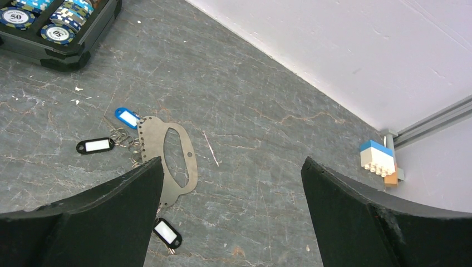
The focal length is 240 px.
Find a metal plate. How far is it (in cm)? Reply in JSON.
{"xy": [153, 128], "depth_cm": 38.9}
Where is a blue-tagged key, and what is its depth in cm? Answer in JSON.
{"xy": [125, 115], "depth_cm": 38.2}
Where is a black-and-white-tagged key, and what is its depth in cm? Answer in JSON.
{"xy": [101, 144], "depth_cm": 34.7}
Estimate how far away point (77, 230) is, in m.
0.07
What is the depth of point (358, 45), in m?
0.52
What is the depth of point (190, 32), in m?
0.53
